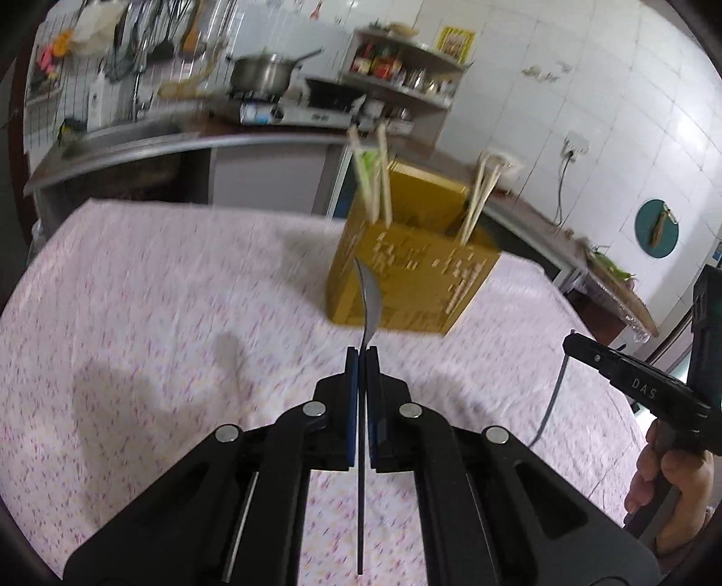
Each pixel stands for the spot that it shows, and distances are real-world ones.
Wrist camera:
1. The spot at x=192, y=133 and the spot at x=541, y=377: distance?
1.06 m
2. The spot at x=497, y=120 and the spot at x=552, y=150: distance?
0.39 m
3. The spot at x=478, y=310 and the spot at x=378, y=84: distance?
1.69 m
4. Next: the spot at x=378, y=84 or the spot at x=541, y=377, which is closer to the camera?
The spot at x=541, y=377
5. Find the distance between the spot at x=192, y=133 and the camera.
0.66 m
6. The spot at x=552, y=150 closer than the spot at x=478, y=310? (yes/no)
No
